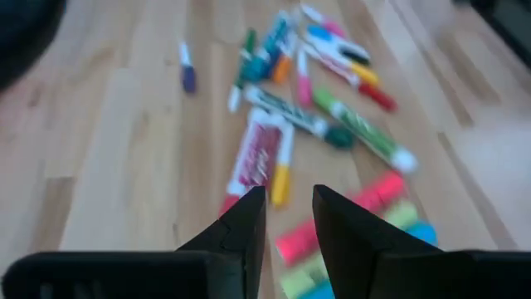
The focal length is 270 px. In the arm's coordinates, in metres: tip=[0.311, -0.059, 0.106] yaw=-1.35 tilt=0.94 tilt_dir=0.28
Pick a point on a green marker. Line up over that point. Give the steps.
Green marker: at (247, 46)
Where the gripper would land: (295, 261)
Gap right in the image ≈ -0.043 m
Gap up in the image ≈ 0.251 m
Image right, in the arm's axes = (cos(yaw), sin(yaw)) = (cos(-1.35), sin(-1.35)) = (0.219, -0.976)
Image up, in the arm's axes = (-sin(yaw), cos(yaw)) = (0.976, 0.219)
Move = gap right × image right + gap up × image up = -0.043 × (0.219, -0.976) + 0.251 × (0.976, 0.219) = (0.236, 0.097) m
New position = tip + move = (0.311, -0.059) + (0.236, 0.097) = (0.547, 0.038) m
Length of the move = √(0.236² + 0.097²) = 0.255 m
Lined up to begin with (within 0.02 m)? 0.255 ≥ 0.02, so no
